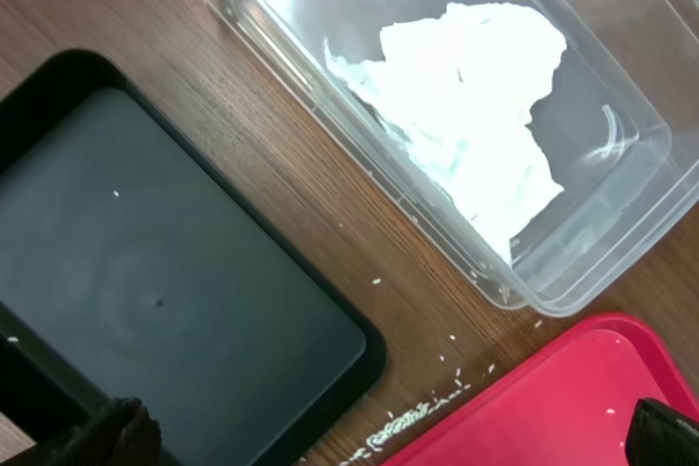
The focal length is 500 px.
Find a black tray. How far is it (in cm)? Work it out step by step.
Position in the image: (107, 280)
Endpoints: (8, 415), (234, 191)
Size in pixels = sqrt((234 - 8)^2 + (415 - 191)^2) = 318 px
Physical size: about 19.7 cm
Distance = focal length * physical size / size in pixels = 500 * 19.7 / 318 = 31.0 cm
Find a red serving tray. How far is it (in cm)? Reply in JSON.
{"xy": [518, 460], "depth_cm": 36.2}
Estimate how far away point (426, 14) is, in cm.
34.3
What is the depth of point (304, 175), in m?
0.337
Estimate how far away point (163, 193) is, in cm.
32.2
